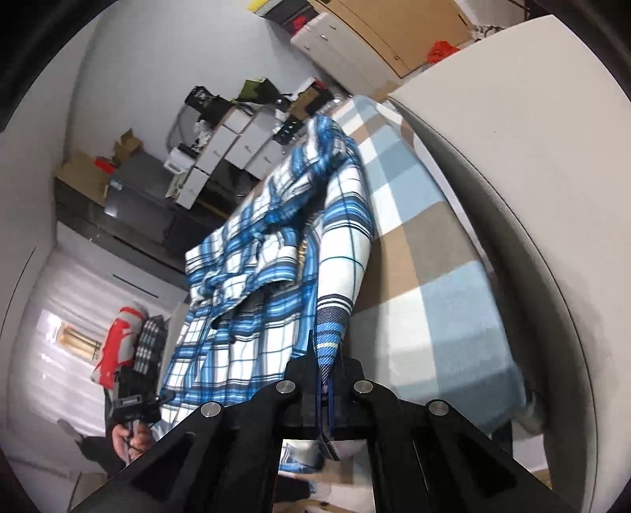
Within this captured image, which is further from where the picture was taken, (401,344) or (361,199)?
(361,199)

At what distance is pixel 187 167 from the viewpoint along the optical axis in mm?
1319

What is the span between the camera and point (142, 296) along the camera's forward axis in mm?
2419

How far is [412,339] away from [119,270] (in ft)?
10.185

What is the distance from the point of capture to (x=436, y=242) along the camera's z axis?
0.144 m

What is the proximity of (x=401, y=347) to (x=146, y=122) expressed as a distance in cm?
226.3

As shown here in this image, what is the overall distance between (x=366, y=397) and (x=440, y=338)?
64 millimetres

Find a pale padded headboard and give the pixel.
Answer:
[532,197]

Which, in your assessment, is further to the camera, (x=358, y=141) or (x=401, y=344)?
(x=358, y=141)

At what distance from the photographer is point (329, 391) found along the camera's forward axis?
0.087 meters

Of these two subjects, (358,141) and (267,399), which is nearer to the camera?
(267,399)

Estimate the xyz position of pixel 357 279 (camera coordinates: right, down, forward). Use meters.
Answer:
(0.020, 0.003, 0.141)

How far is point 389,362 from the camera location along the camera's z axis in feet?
0.433

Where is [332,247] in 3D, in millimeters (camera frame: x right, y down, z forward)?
(6, -16, 151)

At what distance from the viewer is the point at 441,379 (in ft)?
0.348

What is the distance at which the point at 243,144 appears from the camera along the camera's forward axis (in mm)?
1246

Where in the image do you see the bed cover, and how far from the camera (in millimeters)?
(430,276), 137 millimeters

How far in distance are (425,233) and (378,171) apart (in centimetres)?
10.2

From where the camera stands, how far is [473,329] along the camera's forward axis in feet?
0.346
